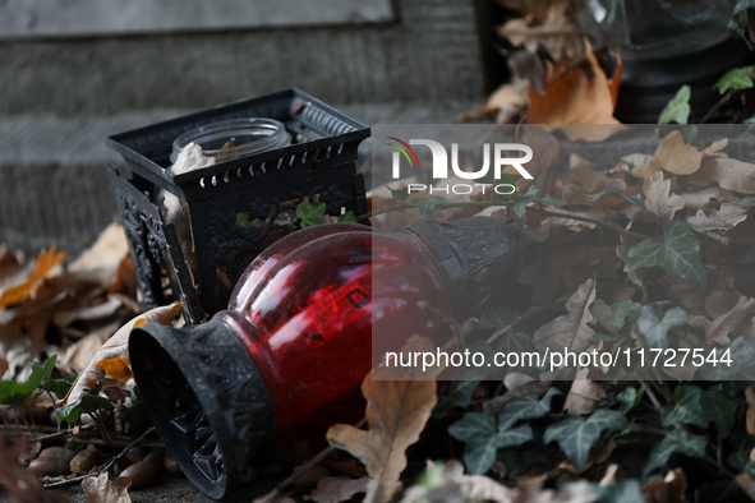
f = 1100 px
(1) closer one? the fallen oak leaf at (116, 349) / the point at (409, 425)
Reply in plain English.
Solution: Weighing the fallen oak leaf at (116, 349) against the point at (409, 425) for camera distance, the nearer is the point at (409, 425).
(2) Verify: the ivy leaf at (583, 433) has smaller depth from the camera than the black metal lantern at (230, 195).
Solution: Yes.
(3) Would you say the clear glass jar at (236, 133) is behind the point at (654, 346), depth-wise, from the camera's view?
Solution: Yes.
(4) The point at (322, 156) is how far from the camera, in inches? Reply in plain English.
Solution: Seen from the camera, the point at (322, 156) lies at a depth of 24.1 in.
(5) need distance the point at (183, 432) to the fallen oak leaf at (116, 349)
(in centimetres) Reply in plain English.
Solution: The fallen oak leaf at (116, 349) lies at a distance from the point at (183, 432) of about 7.8 cm.
